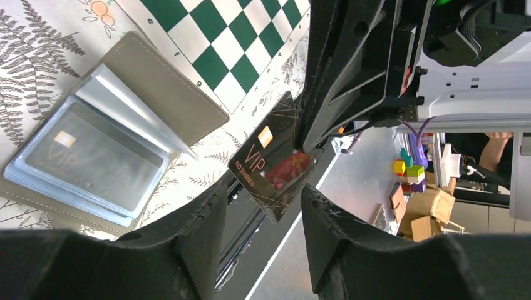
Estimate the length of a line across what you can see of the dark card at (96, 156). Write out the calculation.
Physical size ≈ 5.6 cm
Edge pixels: (80, 189), (114, 123)
Size in pixels = √((114 - 80)² + (189 - 123)²) = 74 px
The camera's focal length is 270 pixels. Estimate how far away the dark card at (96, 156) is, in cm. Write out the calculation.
Depth = focal length · physical size / size in pixels = 270 · 5.6 / 74 = 20.4 cm
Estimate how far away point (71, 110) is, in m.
0.20
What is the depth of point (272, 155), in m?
0.15
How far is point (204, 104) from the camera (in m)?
0.21
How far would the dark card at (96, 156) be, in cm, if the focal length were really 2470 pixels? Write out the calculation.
Depth = focal length · physical size / size in pixels = 2470 · 5.6 / 74 = 186.9 cm
